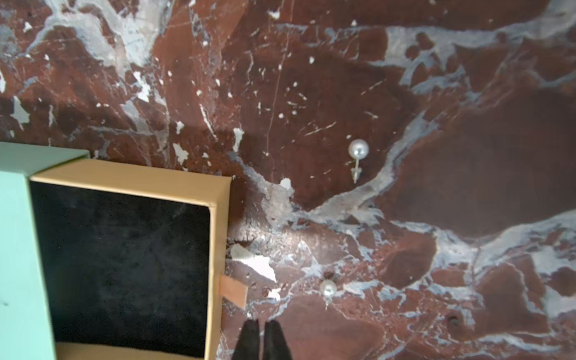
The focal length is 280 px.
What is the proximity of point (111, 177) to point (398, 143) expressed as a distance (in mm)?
120

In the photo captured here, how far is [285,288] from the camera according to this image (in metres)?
0.146

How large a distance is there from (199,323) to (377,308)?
0.089 metres

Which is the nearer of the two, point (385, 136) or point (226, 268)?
point (385, 136)

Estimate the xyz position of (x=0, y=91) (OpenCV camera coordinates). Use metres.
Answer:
(-0.140, -0.040, 0.120)

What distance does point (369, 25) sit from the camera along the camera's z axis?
11.1 cm

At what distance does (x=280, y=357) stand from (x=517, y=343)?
0.137 m

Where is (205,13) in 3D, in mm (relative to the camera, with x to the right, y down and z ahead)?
(-34, -64, 110)

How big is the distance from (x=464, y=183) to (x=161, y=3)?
0.479 feet

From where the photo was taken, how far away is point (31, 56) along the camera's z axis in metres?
0.116

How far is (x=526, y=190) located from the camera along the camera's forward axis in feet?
0.422

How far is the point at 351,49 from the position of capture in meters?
0.114

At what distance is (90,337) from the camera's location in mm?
134

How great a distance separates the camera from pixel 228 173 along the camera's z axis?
0.424ft

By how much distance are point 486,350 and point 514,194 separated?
77mm

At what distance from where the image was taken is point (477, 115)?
12.0 centimetres

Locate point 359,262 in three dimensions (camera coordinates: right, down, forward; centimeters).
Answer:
(3.3, 3.7, 14.0)

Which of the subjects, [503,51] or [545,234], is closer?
[503,51]

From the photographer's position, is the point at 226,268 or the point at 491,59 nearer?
the point at 491,59

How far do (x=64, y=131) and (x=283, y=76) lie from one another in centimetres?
10.9

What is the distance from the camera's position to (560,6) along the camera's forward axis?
4.29 inches
